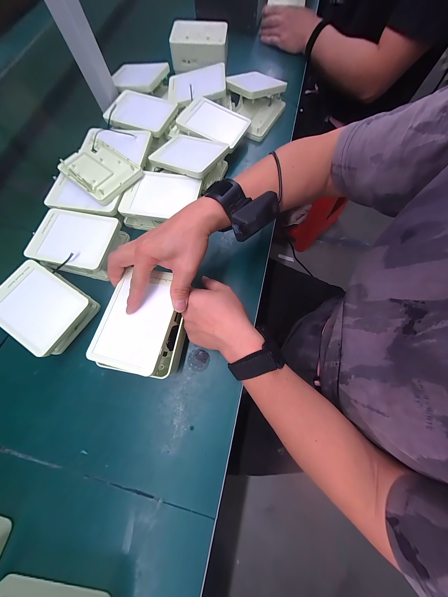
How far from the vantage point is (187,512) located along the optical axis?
0.246 meters

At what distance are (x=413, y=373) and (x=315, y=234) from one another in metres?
1.047

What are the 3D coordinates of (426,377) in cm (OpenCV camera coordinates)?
(18.7, 7.3, 17.5)

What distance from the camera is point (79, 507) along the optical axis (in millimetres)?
252

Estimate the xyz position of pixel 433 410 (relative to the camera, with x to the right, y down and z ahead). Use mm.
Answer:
(187, 100, 170)

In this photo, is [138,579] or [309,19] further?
[309,19]

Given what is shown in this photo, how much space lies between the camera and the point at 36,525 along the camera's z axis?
0.248 metres

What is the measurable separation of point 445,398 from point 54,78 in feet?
3.272

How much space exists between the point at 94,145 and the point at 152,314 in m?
0.361

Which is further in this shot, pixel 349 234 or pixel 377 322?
pixel 349 234

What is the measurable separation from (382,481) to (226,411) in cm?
17.9

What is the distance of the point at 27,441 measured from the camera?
27.1cm

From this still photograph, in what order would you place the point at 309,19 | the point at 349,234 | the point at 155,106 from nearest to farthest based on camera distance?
the point at 155,106
the point at 309,19
the point at 349,234

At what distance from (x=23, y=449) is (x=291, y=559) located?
1113mm

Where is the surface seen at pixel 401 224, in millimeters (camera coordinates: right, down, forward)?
(198, -83, 213)

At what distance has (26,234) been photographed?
15.56 inches

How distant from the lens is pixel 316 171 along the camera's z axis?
0.834 ft

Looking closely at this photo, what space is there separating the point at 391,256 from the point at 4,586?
23.12 inches

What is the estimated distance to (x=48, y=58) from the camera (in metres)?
0.478

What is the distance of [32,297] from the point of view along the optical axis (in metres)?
0.292

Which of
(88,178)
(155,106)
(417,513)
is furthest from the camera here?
(155,106)

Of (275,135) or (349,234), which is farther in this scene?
(349,234)

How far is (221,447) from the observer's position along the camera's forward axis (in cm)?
26.7
